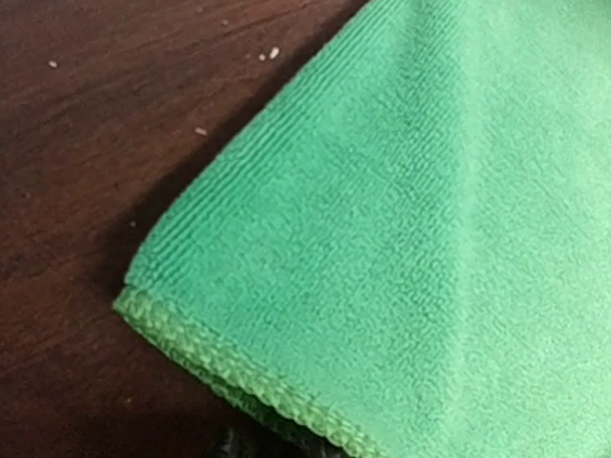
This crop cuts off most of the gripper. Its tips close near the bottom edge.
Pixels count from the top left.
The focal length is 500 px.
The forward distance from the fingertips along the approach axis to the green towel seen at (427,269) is 3.0 centimeters.
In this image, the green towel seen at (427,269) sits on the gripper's right.
